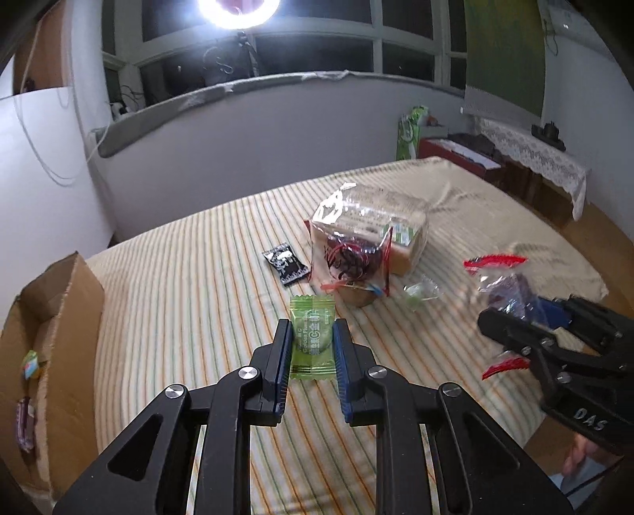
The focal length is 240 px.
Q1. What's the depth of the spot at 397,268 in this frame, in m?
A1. 0.191

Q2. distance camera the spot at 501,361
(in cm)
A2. 10.2

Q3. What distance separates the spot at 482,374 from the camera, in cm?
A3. 12.8

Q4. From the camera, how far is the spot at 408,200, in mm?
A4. 225

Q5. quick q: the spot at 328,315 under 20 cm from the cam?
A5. yes

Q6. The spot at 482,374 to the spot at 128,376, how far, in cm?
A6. 26.7

